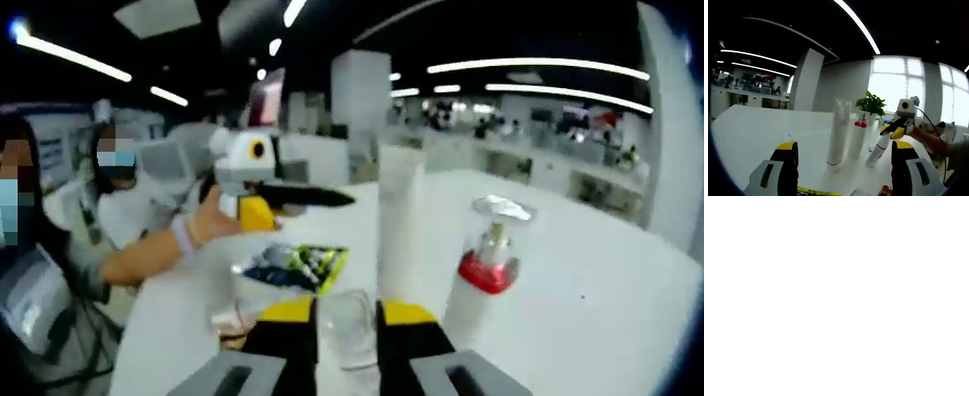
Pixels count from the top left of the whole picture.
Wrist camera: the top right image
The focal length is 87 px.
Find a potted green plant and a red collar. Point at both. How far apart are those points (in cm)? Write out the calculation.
Potted green plant: pixel (871, 104), depth ~ 94.5 cm
Red collar: pixel (861, 124), depth ~ 25.9 cm
Gap across the image ~ 27.2 cm
Depth gap = 94.5 - 25.9 = 68.6 cm
Total distance = sqrt(gap across the image**2 + depth gap**2) = sqrt(27.2**2 + 68.6**2) = 73.8 cm
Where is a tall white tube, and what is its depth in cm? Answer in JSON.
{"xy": [839, 132], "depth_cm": 16.8}
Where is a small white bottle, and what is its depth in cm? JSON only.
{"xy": [876, 151], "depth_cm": 20.2}
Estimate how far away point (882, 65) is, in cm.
223.4
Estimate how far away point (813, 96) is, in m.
2.730
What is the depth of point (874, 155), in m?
0.206
